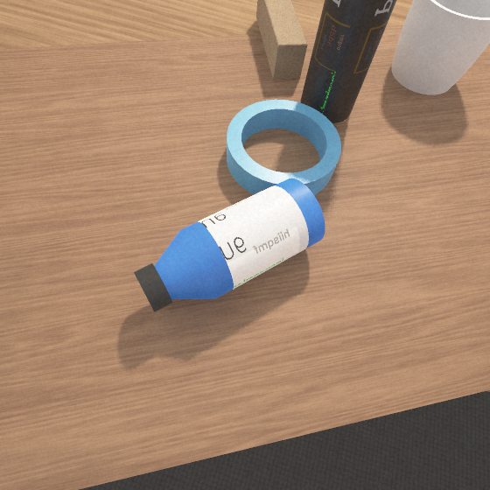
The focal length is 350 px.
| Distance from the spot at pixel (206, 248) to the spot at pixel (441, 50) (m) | 0.31 |
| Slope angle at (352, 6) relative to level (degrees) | 90 |
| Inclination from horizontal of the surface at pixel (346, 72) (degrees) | 90 |
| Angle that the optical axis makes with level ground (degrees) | 62 |
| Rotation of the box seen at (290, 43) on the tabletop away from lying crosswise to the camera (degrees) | 82 |
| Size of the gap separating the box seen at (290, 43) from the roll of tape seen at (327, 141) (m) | 0.06 |
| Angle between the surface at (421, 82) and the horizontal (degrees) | 79 |
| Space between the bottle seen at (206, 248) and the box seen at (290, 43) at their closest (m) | 0.16 |
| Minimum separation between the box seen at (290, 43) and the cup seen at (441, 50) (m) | 0.10 |
